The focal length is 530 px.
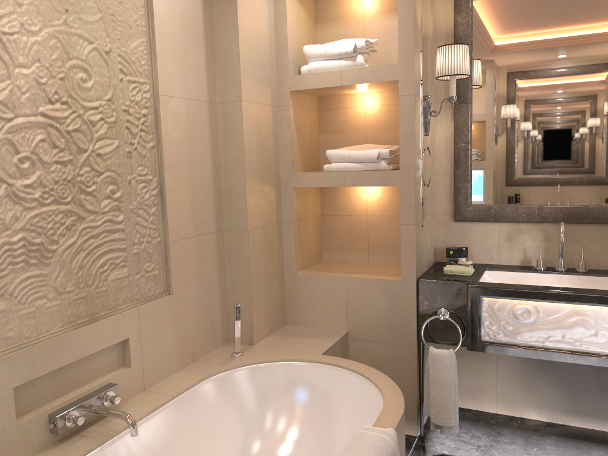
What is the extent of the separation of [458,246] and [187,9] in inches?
75.8

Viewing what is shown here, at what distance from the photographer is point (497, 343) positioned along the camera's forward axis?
252 centimetres

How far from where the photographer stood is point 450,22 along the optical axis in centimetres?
293

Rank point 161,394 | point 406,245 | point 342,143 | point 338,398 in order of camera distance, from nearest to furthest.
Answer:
point 161,394
point 338,398
point 406,245
point 342,143

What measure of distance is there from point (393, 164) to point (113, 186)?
1.49 metres

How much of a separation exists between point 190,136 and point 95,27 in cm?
63

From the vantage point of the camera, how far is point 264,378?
249 cm

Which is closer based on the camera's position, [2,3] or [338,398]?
[2,3]

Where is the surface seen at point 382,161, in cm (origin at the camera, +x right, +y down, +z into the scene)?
(41, -34, 274)

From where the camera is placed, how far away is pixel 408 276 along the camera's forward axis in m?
2.71

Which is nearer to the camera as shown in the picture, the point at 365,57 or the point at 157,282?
the point at 157,282

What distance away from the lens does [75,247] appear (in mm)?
1912

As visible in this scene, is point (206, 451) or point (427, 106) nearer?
point (206, 451)

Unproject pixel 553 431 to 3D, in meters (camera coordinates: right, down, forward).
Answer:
(1.33, 1.08, 2.80)

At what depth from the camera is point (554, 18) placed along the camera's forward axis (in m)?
2.70

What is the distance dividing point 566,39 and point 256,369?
2265mm

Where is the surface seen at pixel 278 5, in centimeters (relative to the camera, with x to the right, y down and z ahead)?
(-14, -120, 282)

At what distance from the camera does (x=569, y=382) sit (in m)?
2.83

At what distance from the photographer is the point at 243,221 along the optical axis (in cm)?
266

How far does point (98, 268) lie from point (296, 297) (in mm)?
1264

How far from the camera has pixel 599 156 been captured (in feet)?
8.82

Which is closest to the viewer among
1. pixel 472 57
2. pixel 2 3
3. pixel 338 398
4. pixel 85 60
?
pixel 2 3

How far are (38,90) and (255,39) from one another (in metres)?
1.22
